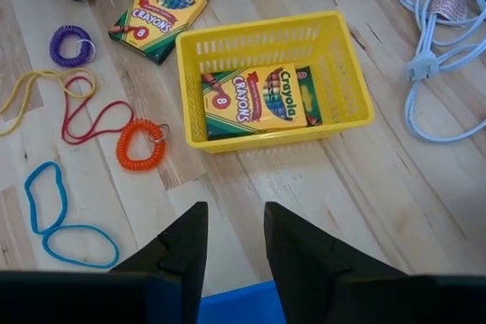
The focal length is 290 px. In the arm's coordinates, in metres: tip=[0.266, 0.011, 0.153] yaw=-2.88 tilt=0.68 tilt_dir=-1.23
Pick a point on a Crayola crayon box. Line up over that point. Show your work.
Crayola crayon box: pixel (148, 27)
Spot straight below the gripper: (231, 240)
Error right in the image ≈ -0.089 m
Error up in the image ≈ 0.230 m
Image right, in the arm's axes = (cos(yaw), sin(yaw)) = (cos(-2.88), sin(-2.88)) = (-0.966, -0.259)
Image up, in the arm's axes = (-sin(yaw), cos(yaw)) = (0.259, -0.966)
Move = error right * image right + error up * image up = -0.089 * (-0.966, -0.259) + 0.230 * (0.259, -0.966) = (0.146, -0.199) m
New position = tip + move = (0.266, 0.011) + (0.146, -0.199) = (0.412, -0.188) m
Length of the move = sqrt(0.146^2 + (-0.199)^2) = 0.247 m
Lined up before the move (within 0.02 m)? 0.247 >= 0.02, so no
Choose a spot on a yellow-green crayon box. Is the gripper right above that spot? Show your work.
Yellow-green crayon box: pixel (253, 98)
Spot straight below the gripper: (231, 240)
Error right in the image ≈ 0.024 m
Error up in the image ≈ 0.136 m
Image right, in the arm's axes = (cos(yaw), sin(yaw)) = (cos(-2.88), sin(-2.88)) = (-0.966, -0.259)
Image up, in the arm's axes = (-sin(yaw), cos(yaw)) = (0.259, -0.966)
Move = error right * image right + error up * image up = 0.024 * (-0.966, -0.259) + 0.136 * (0.259, -0.966) = (0.012, -0.138) m
New position = tip + move = (0.266, 0.011) + (0.012, -0.138) = (0.278, -0.127) m
Length of the move = sqrt(0.012^2 + (-0.138)^2) = 0.139 m
Lined up (within 0.02 m)? 0.139 >= 0.02, so no
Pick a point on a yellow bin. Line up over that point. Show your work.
Yellow bin: pixel (304, 40)
Spot straight below the gripper: (231, 240)
Error right in the image ≈ 0.074 m
Error up in the image ≈ 0.187 m
Image right, in the arm's axes = (cos(yaw), sin(yaw)) = (cos(-2.88), sin(-2.88)) = (-0.966, -0.259)
Image up, in the arm's axes = (-sin(yaw), cos(yaw)) = (0.259, -0.966)
Move = error right * image right + error up * image up = 0.074 * (-0.966, -0.259) + 0.187 * (0.259, -0.966) = (-0.023, -0.200) m
New position = tip + move = (0.266, 0.011) + (-0.023, -0.200) = (0.243, -0.189) m
Length of the move = sqrt((-0.023)^2 + (-0.200)^2) = 0.201 m
Lined up before the move (within 0.02 m)? 0.201 >= 0.02, so no
